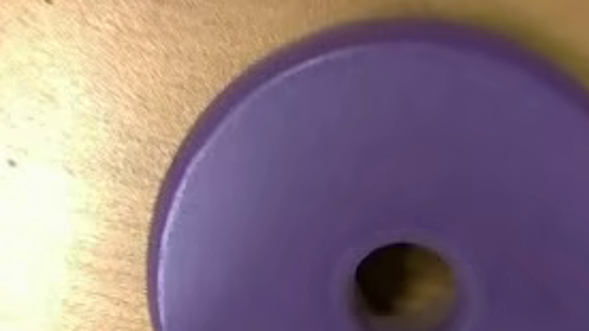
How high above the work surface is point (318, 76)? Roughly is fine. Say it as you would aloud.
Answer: Twenty millimetres.
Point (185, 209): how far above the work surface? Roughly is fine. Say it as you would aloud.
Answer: Twenty millimetres.
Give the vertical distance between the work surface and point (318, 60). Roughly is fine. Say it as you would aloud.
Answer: Twenty millimetres.
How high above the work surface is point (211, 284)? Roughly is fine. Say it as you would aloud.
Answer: Twenty millimetres.
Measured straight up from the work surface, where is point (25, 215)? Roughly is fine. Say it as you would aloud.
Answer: Zero millimetres.
